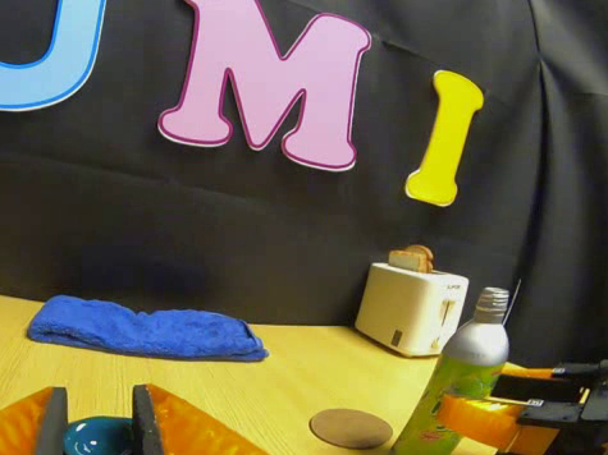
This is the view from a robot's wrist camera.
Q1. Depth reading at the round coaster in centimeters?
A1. Somewhere near 38.1 centimetres.

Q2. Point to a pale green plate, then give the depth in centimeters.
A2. No pale green plate in view, so I can't say.

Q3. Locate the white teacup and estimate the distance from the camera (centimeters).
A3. There isn't a white teacup in this view.

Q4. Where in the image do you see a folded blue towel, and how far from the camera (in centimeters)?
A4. (x=147, y=329), 54.4 centimetres

